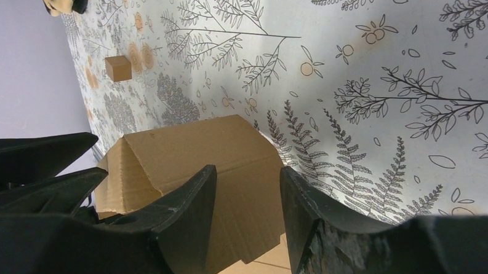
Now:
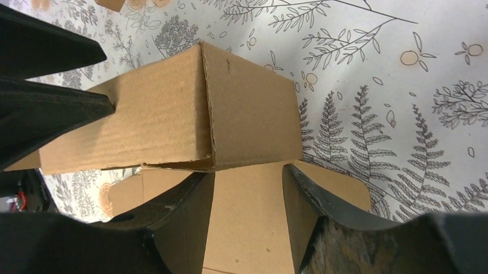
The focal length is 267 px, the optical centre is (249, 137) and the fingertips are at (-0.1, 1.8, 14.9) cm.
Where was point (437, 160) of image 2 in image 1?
[356, 153]
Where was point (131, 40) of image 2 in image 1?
[145, 98]
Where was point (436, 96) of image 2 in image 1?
[336, 98]
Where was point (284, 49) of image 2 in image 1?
[228, 82]
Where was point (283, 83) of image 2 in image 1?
[221, 120]
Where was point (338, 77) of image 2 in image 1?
[268, 97]
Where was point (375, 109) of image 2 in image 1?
[300, 118]
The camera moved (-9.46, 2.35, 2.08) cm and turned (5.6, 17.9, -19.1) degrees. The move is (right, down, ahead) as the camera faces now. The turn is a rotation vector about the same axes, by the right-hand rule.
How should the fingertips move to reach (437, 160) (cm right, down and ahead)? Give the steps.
In image 1: (356, 153)
Lens distortion: small
With the camera's turn undone = (356, 153) rotated by (-5.6, -17.9, 19.1) degrees = (255, 196)
Shift in x = 255 - 437 = -182 px
Pixels from centre = 255 - 249 = 6 px
Depth = (focal length × move right - pixels from centre × move ahead) / shift = (267 × (-9.46) - 6 × 2.08) / (-182) = (-2525.82 - 12.48) / (-182) = -2538.3 / (-182) = 13.9 cm
Right of the camera = (x - centre x) × depth / focal length = (437 - 249) × 13.9 / 267 = 9.8 cm
Down from the camera = (y - centre y) × depth / focal length = (160 - 137) × 13.9 / 267 = 1.2 cm
From the fingertips = (right, down, depth) - fingertips = (9.8, 1.2, 13.9) - (-0.1, 1.8, 14.9) = (9.9, -0.6, -1.0) cm
Between the fingers? no
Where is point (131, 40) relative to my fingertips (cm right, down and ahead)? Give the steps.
In image 1: (145, 98)
Lens distortion: small
With the camera's turn undone = (145, 98) rotated by (-5.6, -17.9, 19.1) degrees = (55, 67)
Shift in x = 55 - 131 = -76 px
Pixels from centre = 55 - 249 = -194 px
Depth = (focal length × move right - pixels from centre × move ahead) / shift = (267 × (-9.46) - (-194) × 2.08) / (-76) = (-2525.82 - (-403.52)) / (-76) = -2122.3 / (-76) = 27.9 cm
Right of the camera ≈ -12.5 cm
Down from the camera ≈ -10.3 cm
From the fingertips = (right, down, depth) - fingertips = (-12.5, -10.3, 27.9) - (-0.1, 1.8, 14.9) = (-12.4, -12.1, 13.0) cm
Between the fingers? no
